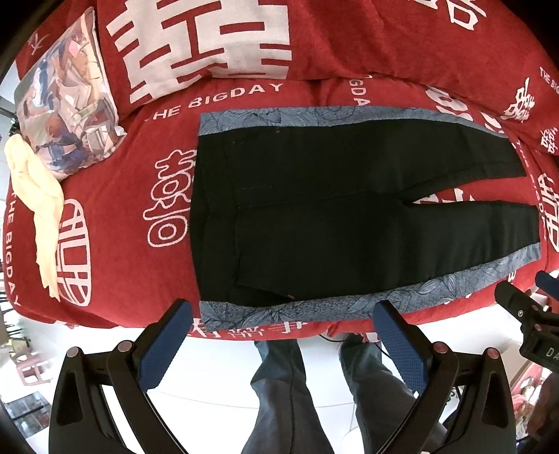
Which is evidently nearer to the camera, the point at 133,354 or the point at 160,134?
the point at 133,354

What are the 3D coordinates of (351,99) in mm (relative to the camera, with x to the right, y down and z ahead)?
(143, -280, 358)

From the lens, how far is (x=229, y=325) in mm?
281

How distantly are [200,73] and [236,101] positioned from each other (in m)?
0.10

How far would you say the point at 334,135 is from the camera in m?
0.33

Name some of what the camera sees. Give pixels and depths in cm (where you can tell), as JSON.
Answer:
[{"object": "pale yellow cloth", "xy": [38, 199]}, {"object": "printed cushion", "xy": [66, 101]}, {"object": "big red pillow", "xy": [209, 45]}, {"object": "red bedspread", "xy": [115, 244], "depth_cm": 32.0}]

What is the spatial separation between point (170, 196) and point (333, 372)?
83.3 centimetres

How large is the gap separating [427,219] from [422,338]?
276 millimetres

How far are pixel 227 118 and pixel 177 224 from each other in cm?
19.8

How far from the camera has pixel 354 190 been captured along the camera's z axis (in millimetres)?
302

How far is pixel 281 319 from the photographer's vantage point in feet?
0.92

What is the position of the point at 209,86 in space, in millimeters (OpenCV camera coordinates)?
(-156, -330, 368)

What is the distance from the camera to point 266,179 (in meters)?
0.31

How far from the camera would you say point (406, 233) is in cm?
27.7

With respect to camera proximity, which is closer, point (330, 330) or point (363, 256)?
point (363, 256)

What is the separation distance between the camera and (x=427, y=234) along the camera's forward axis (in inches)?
10.81

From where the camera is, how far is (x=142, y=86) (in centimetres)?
29.6

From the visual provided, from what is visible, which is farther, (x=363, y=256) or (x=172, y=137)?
(x=172, y=137)
